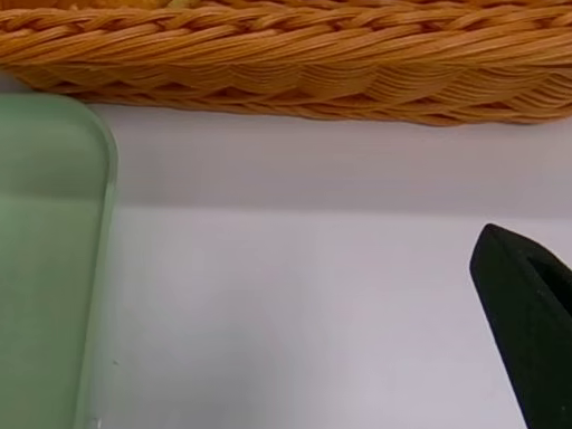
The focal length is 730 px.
Prompt: Could you check which is nearer to the camera, the surface at column 514, row 25 or the surface at column 455, row 418?
Response: Pretty sure it's the surface at column 514, row 25.

Prompt: Depth estimate for the surface at column 198, row 321, please. Measure in meters. Round it.
Response: I'd estimate 0.27 m.

Prompt: depth of the surface at column 432, row 391
Measure in meters. Round it.
Response: It's 0.27 m away.

